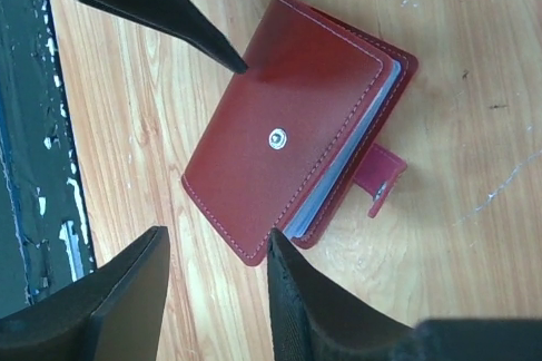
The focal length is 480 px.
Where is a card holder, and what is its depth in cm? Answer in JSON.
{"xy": [287, 148], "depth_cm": 20.3}
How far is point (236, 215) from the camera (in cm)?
21.8
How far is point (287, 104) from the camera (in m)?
0.204
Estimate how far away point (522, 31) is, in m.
0.189
